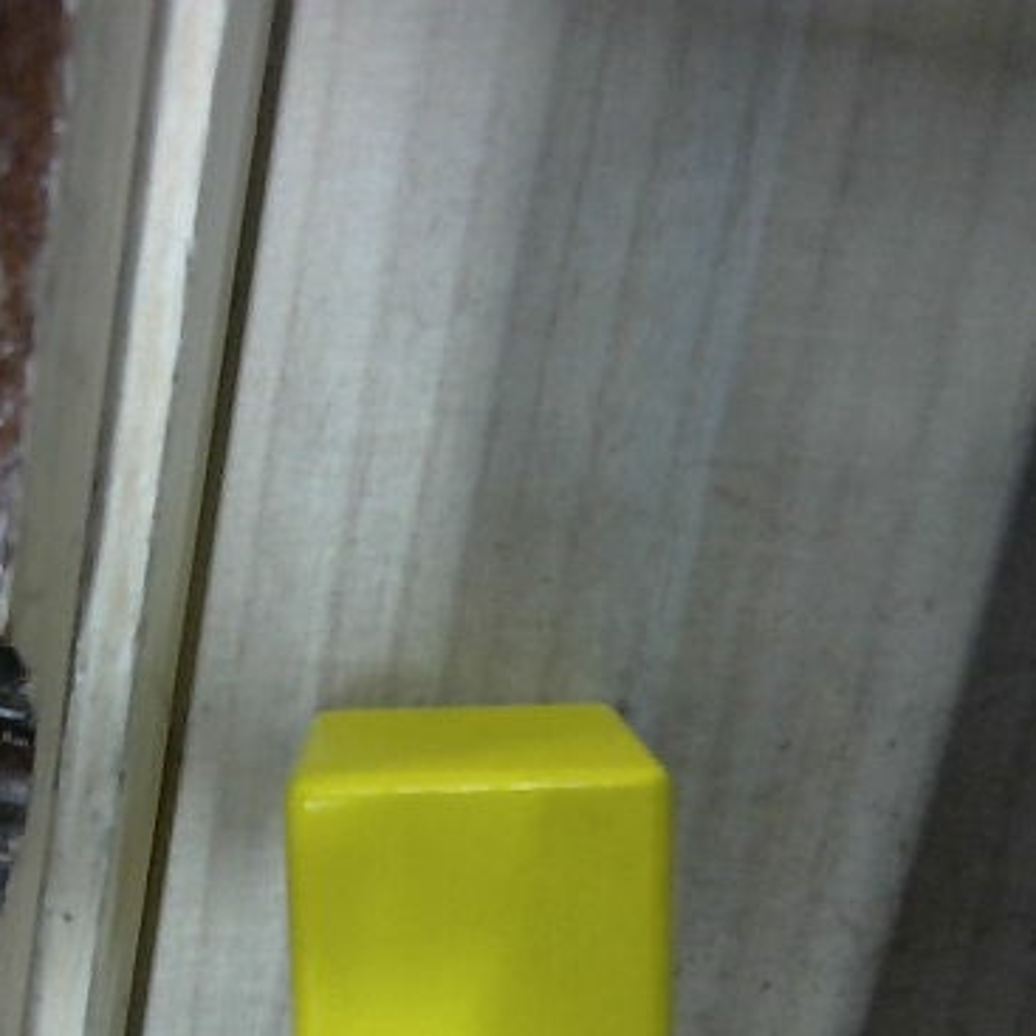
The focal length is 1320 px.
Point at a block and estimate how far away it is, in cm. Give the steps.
Location: (478, 848)
Edge pixels: (292, 925), (667, 925)
Span in the image = 667 - 292 = 375 px
Actual span ≈ 4.7 cm
Depth = focal length × actual span / span in the image = 1320 × 4.7 / 375 = 16.5 cm
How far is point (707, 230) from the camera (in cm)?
20.4
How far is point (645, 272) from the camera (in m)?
0.205
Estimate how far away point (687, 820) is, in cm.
22.1
